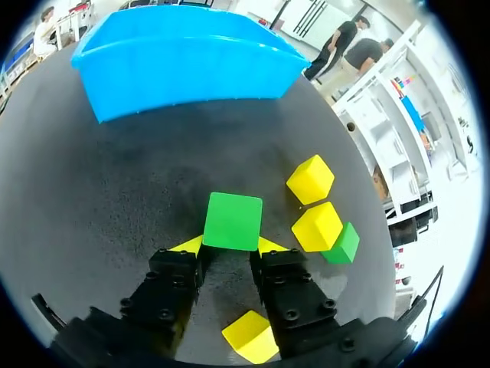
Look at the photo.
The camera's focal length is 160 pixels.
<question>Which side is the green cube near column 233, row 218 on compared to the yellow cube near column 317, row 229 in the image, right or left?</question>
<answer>left</answer>
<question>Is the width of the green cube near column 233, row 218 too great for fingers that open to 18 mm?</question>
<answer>yes</answer>
